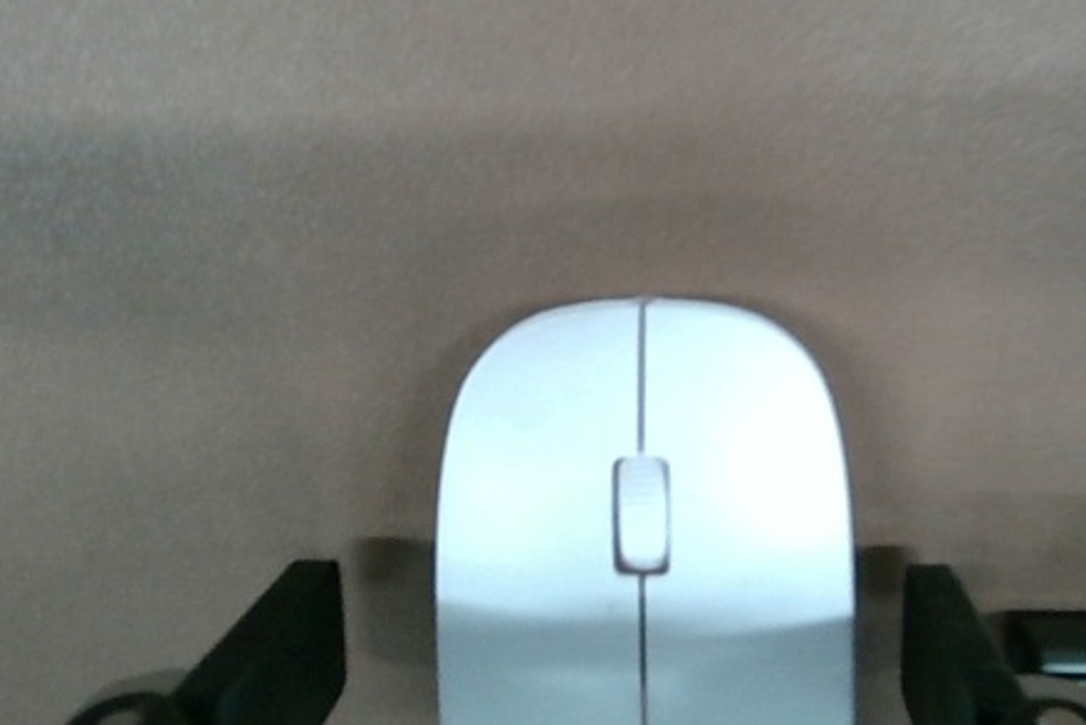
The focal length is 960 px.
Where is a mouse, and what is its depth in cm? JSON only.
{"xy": [644, 600], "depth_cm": 12.2}
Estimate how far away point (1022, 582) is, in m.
0.146
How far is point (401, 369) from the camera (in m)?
0.143
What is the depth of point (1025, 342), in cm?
14.0
